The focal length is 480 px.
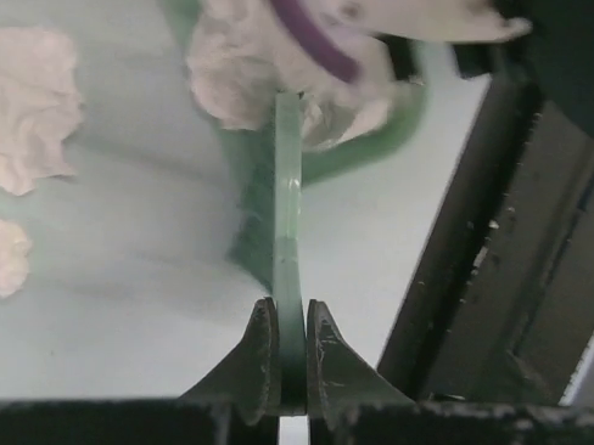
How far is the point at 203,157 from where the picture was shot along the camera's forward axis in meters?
0.293

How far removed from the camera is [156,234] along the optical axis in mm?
297

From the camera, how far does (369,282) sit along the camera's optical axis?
32.7 cm

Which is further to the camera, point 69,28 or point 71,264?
point 71,264

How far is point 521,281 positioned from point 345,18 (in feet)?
0.851

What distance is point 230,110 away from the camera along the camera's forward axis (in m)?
0.283

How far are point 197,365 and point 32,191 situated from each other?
0.150 m

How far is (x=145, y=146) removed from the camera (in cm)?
28.6

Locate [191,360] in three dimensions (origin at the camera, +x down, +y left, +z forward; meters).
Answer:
(0.094, 0.071, 0.318)

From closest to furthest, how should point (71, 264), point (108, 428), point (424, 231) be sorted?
1. point (108, 428)
2. point (71, 264)
3. point (424, 231)

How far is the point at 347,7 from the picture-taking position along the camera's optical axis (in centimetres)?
15.9

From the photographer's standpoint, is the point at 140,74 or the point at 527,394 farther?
the point at 527,394

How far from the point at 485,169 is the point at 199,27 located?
207mm

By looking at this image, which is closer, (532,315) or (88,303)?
(88,303)

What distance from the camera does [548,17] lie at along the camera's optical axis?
9.7 centimetres

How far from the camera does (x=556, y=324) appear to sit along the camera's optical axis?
0.353 meters

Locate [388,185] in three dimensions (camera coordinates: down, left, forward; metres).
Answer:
(-0.024, -0.061, 0.315)

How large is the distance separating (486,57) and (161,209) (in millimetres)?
199

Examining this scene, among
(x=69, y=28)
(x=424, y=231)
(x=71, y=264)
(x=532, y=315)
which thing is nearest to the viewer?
(x=69, y=28)

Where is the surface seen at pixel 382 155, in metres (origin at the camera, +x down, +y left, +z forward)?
(-0.044, -0.056, 0.310)

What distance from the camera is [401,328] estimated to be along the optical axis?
1.132ft

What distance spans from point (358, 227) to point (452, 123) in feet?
0.302

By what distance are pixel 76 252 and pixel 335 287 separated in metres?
0.167
